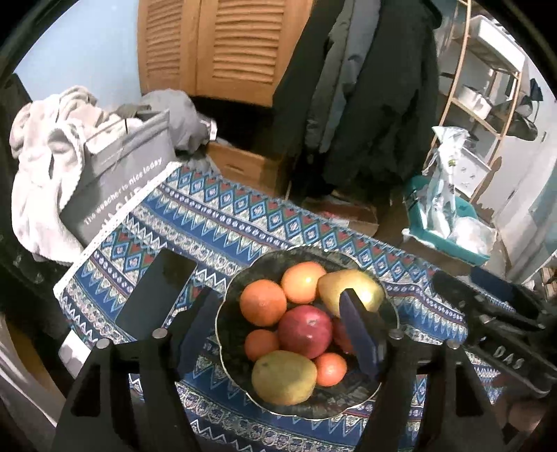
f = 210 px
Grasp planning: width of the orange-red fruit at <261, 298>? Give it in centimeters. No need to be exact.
6 cm
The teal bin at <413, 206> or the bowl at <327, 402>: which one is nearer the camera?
the bowl
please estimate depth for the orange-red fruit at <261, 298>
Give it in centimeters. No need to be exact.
26 cm
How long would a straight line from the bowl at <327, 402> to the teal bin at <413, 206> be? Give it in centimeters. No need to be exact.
56 cm
